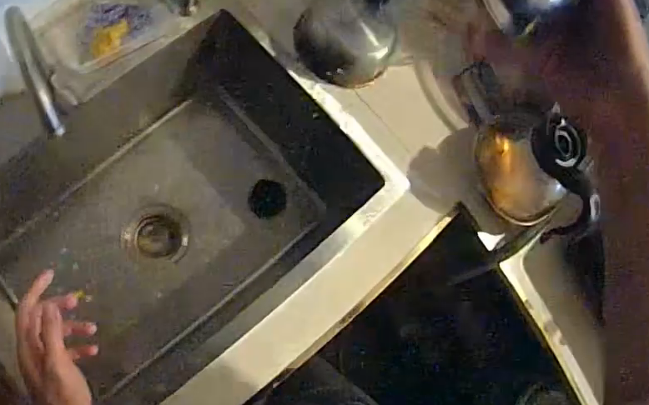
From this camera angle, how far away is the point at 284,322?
635 millimetres

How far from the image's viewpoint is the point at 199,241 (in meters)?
0.838

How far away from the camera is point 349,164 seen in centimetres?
92.6

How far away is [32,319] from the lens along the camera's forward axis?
0.438 m

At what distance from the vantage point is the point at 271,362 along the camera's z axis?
62.5cm

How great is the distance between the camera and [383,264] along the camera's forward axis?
0.691m

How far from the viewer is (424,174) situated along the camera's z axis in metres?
0.738

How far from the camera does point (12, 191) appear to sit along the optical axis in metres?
0.663
